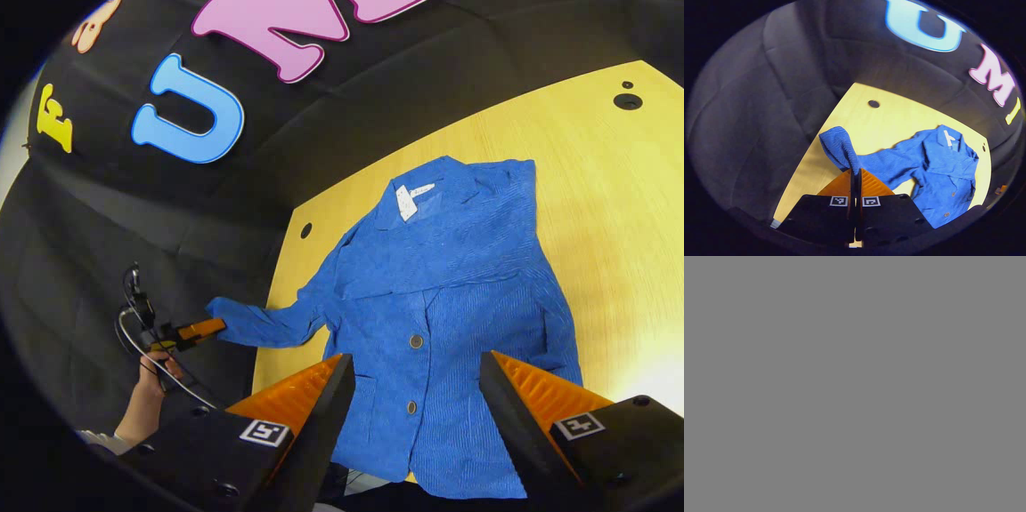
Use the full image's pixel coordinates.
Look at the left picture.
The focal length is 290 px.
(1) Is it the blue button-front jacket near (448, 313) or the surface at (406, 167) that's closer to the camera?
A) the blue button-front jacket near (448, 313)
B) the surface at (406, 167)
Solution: A
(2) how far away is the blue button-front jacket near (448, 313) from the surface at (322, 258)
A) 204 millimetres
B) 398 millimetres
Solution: B
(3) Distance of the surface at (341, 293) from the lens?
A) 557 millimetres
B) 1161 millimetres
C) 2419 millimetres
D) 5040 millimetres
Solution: A
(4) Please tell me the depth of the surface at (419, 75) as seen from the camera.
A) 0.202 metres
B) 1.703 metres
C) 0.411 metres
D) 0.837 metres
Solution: C
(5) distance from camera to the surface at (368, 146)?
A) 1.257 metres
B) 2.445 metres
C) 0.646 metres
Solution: C
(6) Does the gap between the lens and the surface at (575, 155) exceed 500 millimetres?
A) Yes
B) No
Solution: B
